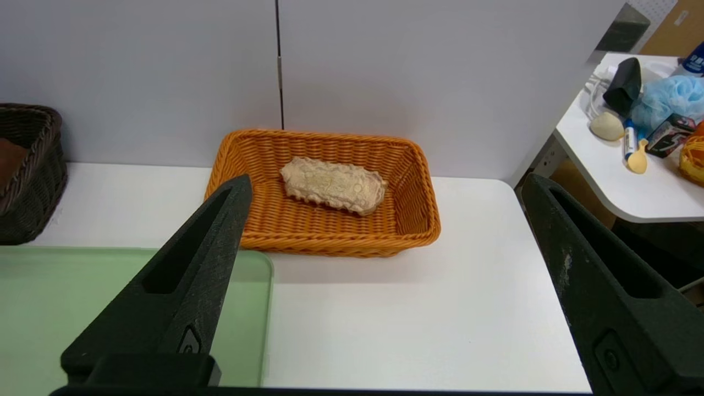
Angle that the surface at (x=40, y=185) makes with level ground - 73 deg
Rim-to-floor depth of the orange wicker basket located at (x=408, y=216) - 78 millimeters
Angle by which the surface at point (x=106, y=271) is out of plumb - 89 deg
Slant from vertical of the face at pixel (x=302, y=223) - 84 deg
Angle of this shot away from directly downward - 41 deg
